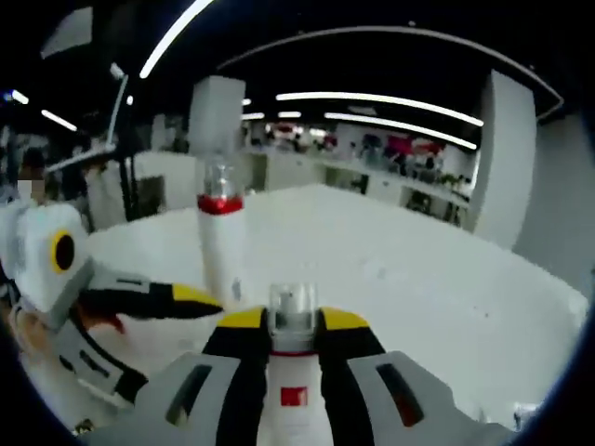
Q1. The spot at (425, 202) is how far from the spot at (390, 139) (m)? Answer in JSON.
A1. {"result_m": 1.76}

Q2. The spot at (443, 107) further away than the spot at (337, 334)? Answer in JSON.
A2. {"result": true}

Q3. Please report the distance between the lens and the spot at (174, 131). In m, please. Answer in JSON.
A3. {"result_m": 3.75}

